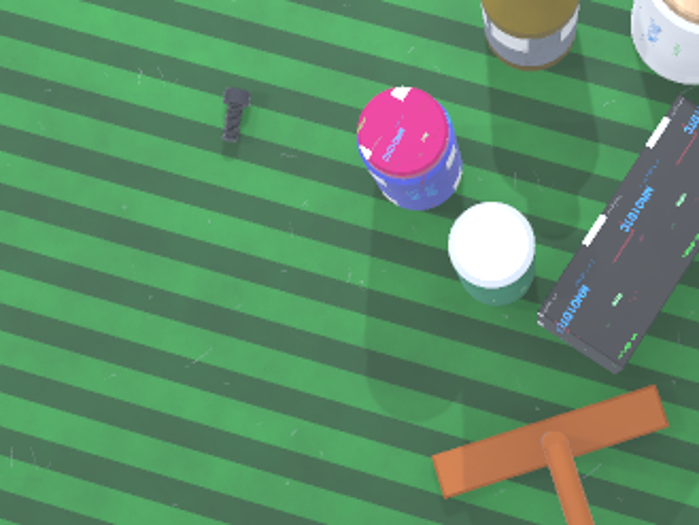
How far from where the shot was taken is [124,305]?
3.427ft

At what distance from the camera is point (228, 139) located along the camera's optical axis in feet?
3.398

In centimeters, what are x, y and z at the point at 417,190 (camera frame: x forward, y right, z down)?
(93.8, 4.4, -4.7)

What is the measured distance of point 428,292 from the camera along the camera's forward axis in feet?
3.342

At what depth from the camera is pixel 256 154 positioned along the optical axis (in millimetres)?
1046

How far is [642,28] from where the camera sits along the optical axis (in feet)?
3.144

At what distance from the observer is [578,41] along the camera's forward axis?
3.365 feet

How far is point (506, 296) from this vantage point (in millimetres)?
950

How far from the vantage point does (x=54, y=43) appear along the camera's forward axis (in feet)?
3.523

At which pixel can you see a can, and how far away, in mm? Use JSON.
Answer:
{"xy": [493, 253], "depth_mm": 881}
